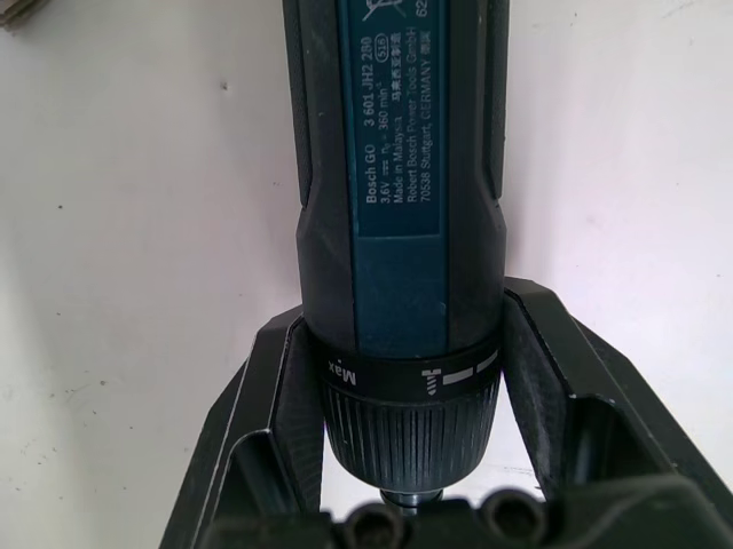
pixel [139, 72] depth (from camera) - 9.4 cm.
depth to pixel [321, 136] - 6.7 cm.
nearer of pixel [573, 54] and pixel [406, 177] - Pixel [406, 177].
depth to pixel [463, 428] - 8.4 cm.
